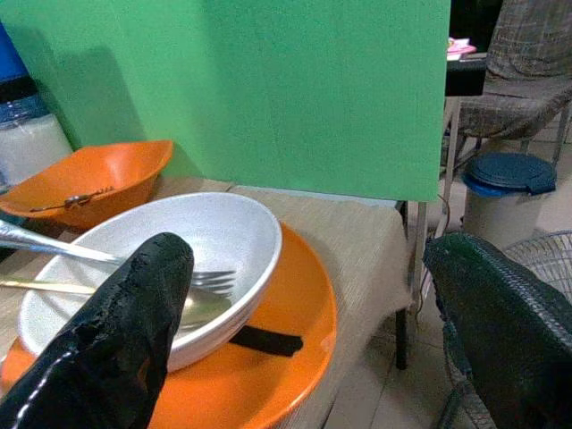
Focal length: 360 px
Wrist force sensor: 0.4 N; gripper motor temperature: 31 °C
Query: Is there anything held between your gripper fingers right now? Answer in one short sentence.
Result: No, my fingers are open with nothing held between them.
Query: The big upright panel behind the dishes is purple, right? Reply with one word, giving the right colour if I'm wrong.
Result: Green
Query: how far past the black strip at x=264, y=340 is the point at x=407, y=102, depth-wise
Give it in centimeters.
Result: 7.5cm
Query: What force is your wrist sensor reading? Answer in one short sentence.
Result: My wrist force sensor reads 0.4 N.
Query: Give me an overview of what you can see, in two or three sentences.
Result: A white bowl with a fork and a spoon in it rests on an orange plate on a table, with another orange dish and a blue-topped container further left. A large green panel stands behind them. To the right, on the floor, are a pale bin with a dark blue lid and a mesh basket, with a fabric-covered chair behind.
